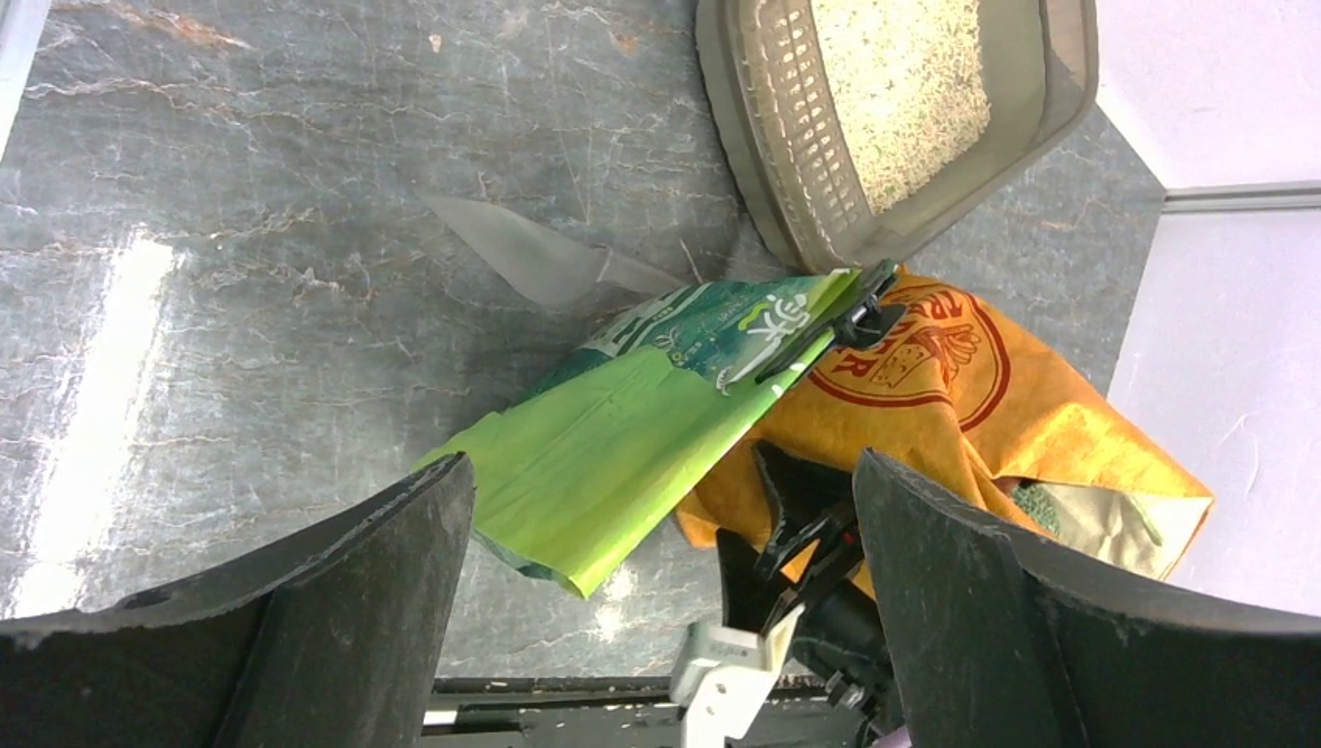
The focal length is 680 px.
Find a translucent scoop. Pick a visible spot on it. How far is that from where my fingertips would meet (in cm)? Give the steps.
Where the fingertips would meet: at (663, 460), depth ≈ 14.9 cm
Translucent scoop: at (552, 268), depth ≈ 43.9 cm
Forward = object depth - fingertip depth = 43.9 - 14.9 = 29.0 cm
Right of the fingertips ≈ -7.6 cm
Down from the fingertips ≈ -8.8 cm
Distance = sqrt(forward^2 + right^2 + down^2) = sqrt(29.0^2 + (-7.6)^2 + (-8.8)^2) = 31.2 cm
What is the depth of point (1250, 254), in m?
0.882
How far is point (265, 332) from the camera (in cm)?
35.4
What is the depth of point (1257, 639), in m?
0.047
